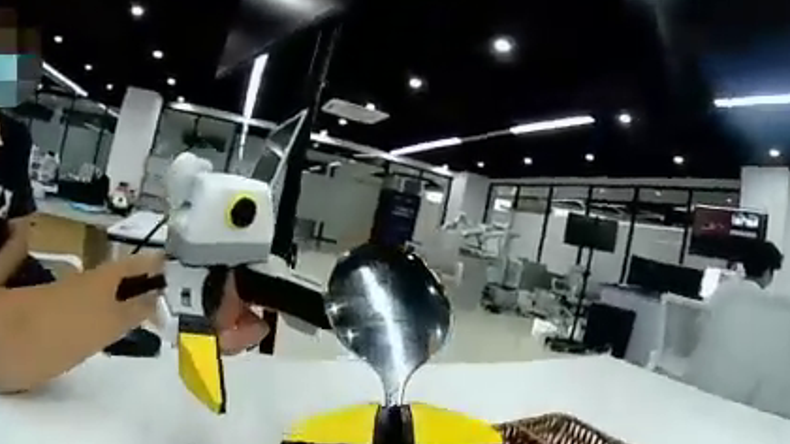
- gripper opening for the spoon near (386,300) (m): 0.040
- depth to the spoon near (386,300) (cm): 13.7
